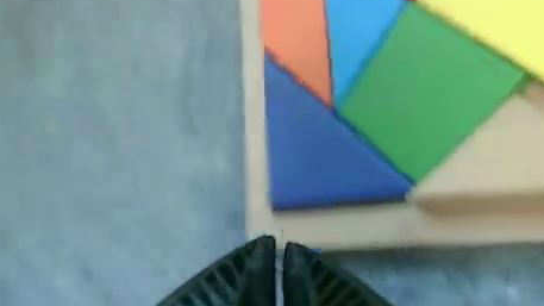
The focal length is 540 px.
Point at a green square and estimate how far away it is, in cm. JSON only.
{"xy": [433, 82], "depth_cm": 12.8}
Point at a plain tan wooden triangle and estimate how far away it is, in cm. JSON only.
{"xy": [520, 154], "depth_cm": 11.6}
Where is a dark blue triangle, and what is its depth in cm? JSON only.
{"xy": [321, 164], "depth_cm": 14.7}
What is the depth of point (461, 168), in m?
0.123
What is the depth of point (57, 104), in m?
0.254
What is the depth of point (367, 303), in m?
0.104
